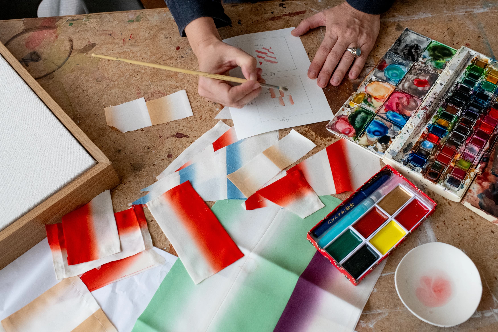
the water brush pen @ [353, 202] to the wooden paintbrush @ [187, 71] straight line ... 11.1 inches
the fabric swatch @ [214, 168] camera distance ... 22.4 inches
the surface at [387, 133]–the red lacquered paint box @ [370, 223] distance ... 5.3 inches
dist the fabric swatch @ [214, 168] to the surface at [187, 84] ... 6.1 inches
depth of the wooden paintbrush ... 21.3 inches
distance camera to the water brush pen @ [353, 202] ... 20.3 inches
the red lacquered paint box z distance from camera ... 19.9 inches
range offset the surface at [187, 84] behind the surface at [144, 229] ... 3.8 inches
